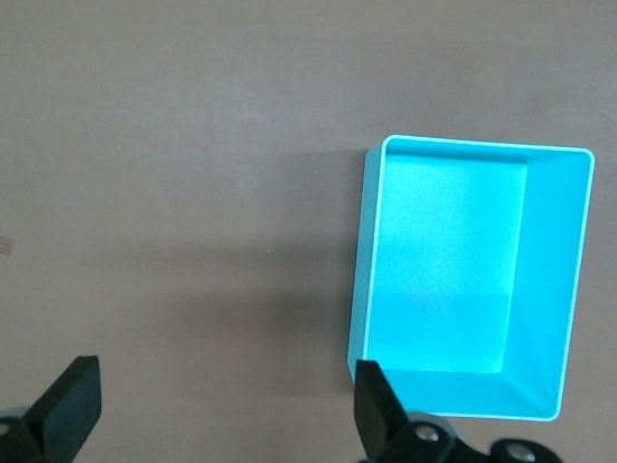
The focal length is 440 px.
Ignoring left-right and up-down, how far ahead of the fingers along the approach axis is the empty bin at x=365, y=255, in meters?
0.36 m.
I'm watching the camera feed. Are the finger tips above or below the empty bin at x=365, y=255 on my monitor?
The finger tips appear below the empty bin at x=365, y=255 in the 2D image.
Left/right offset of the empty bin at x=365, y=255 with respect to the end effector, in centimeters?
From here, 14 cm right.
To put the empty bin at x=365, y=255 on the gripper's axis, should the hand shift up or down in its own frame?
Go down.
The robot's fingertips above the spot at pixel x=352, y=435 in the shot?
Yes.
